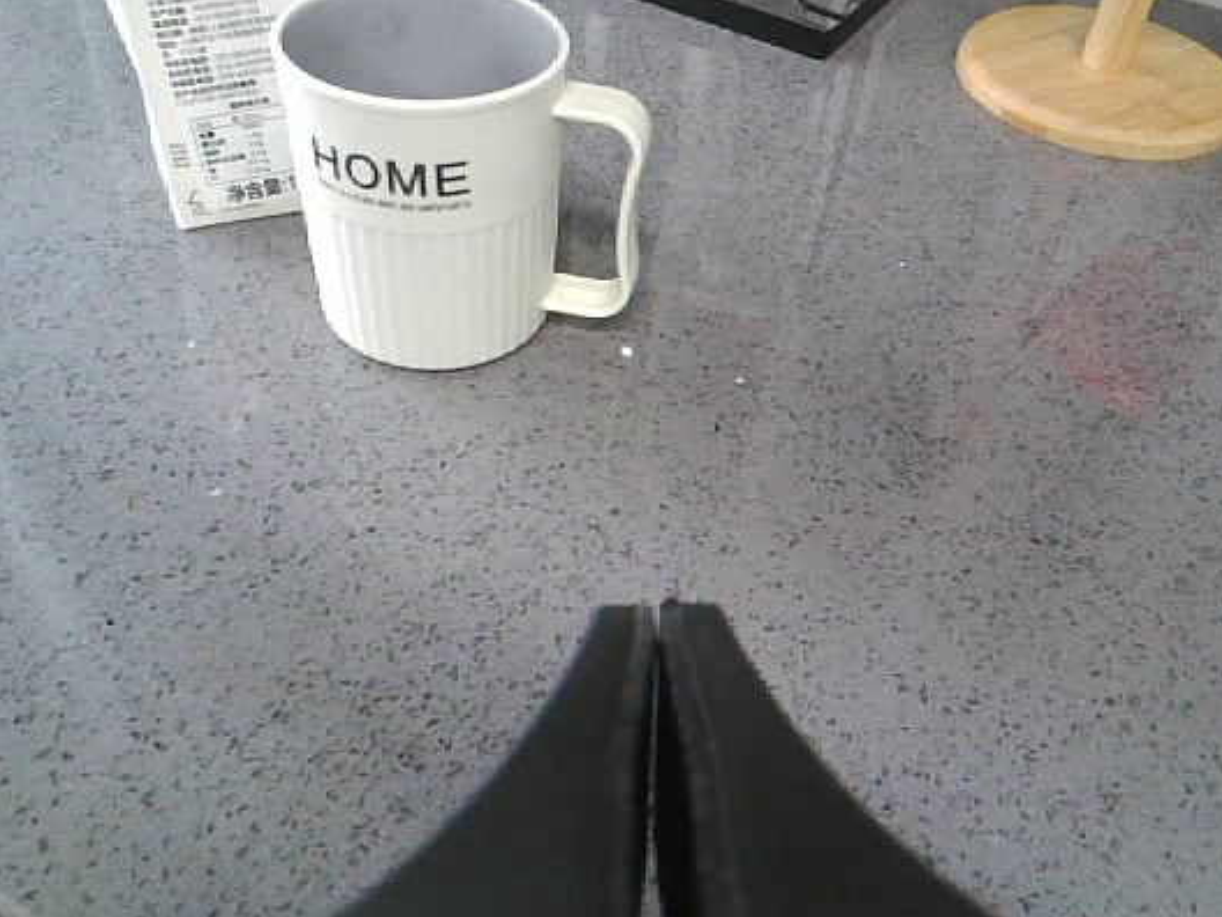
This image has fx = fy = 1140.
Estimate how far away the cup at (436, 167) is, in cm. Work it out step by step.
Real span ≈ 10.3 cm
Edge pixels: (301, 194), (649, 126)
Span in pixels = sqrt((649 - 301)^2 + (194 - 126)^2) = 355 px
Distance = focal length * real span / span in pixels = 1140 * 10.3 / 355 = 33.1 cm
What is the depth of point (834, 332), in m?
0.393
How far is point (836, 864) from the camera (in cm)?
6.7
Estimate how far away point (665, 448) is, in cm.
34.6
